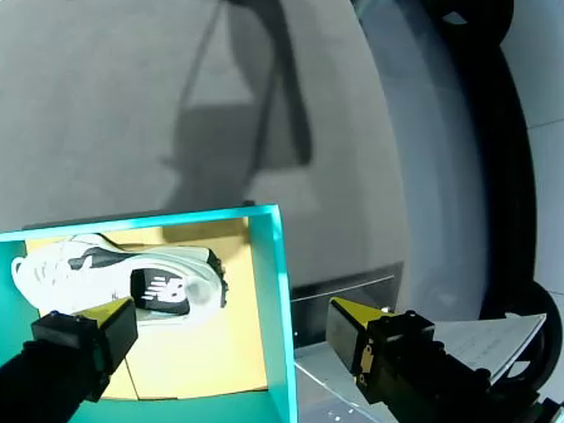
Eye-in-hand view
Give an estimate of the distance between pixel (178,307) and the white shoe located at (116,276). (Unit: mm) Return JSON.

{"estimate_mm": 88}

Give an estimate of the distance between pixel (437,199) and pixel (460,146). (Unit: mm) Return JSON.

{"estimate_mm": 477}

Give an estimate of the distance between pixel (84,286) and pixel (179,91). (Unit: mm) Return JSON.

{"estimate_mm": 291}

